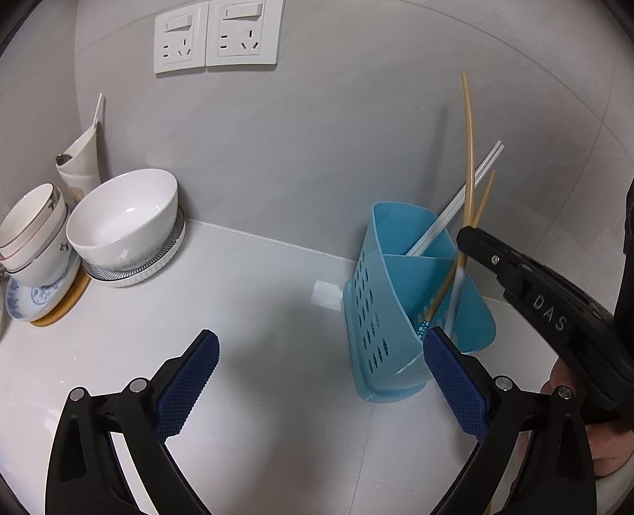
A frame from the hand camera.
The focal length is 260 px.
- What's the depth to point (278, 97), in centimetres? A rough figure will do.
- 21 centimetres.
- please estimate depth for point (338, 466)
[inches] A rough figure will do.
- 7 inches.
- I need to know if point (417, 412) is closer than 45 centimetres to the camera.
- Yes.
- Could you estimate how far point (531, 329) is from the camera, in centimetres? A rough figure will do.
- 31 centimetres.
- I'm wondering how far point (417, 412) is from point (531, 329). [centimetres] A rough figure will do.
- 28 centimetres.
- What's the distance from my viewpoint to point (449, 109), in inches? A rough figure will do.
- 7 inches.
